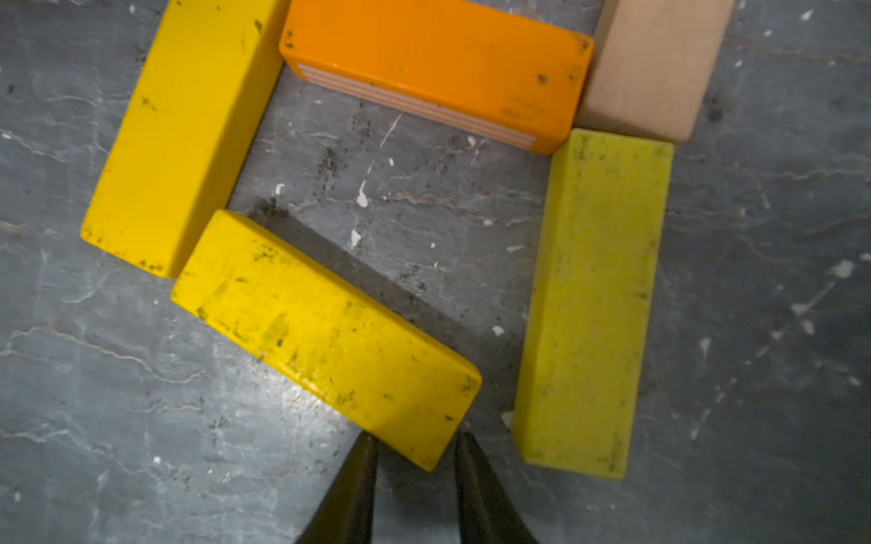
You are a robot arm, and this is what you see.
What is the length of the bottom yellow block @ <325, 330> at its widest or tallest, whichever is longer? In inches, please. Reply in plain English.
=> At full length, the bottom yellow block @ <325, 330> measures close to 3.4 in.
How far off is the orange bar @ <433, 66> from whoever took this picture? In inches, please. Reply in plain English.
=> The camera sees the orange bar @ <433, 66> at a depth of 3.4 in.
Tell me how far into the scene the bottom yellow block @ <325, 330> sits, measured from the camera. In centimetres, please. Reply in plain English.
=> In camera coordinates, the bottom yellow block @ <325, 330> has a depth of 8.4 cm.
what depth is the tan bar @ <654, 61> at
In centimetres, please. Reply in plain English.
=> In camera coordinates, the tan bar @ <654, 61> has a depth of 8.5 cm.
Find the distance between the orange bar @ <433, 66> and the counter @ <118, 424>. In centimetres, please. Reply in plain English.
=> A straight line from the orange bar @ <433, 66> to the counter @ <118, 424> would be 14.9 cm long.
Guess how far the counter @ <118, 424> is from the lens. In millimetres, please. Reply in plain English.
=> Along the camera's viewing axis, the counter @ <118, 424> is 104 mm out.
